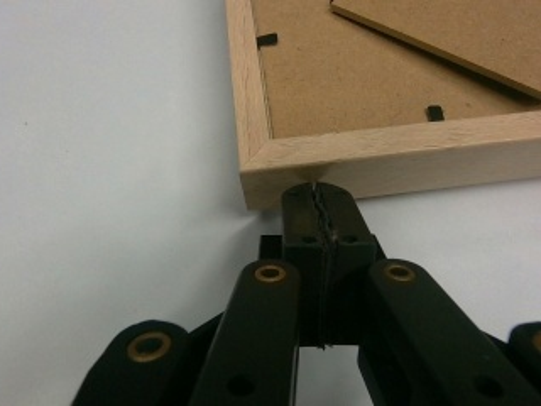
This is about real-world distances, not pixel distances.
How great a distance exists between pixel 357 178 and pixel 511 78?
0.168 ft

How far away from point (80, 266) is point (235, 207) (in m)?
0.05

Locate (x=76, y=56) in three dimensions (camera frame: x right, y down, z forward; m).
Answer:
(-0.082, -0.062, 0.155)

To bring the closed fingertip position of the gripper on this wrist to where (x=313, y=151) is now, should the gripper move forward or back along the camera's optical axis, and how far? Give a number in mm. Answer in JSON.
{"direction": "back", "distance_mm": 24}

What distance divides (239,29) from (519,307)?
114 mm

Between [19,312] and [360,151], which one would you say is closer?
[360,151]

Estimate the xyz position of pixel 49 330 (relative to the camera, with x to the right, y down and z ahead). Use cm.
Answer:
(-6.4, 3.7, 10.6)

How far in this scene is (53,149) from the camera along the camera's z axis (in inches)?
5.30

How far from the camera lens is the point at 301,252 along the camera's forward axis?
0.07 metres

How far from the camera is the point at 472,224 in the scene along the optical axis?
0.380ft

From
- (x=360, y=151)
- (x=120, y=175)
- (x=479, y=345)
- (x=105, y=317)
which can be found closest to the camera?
(x=479, y=345)

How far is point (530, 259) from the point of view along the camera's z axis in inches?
4.34

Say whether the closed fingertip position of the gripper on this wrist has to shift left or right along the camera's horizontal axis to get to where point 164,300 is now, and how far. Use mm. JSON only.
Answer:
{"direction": "left", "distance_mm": 44}

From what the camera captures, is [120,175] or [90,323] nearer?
[90,323]

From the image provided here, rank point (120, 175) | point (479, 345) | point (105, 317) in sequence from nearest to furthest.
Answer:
point (479, 345) < point (105, 317) < point (120, 175)

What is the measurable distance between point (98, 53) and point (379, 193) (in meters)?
0.13

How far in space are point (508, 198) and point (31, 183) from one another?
0.534ft

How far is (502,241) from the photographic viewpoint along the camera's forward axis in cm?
11.3

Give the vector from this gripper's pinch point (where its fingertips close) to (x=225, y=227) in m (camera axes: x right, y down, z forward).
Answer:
(-0.027, 0.001, 0.006)

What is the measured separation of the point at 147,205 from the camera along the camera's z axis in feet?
0.40

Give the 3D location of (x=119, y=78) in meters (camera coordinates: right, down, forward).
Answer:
(-0.061, -0.050, 0.149)

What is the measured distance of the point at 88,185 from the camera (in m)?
0.13

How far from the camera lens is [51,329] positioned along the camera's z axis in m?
0.11

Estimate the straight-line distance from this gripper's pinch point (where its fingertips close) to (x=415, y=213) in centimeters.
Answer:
3.5

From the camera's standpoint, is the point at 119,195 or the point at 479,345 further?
the point at 119,195

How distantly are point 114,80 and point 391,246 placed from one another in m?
0.12

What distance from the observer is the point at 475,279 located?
10.8 centimetres
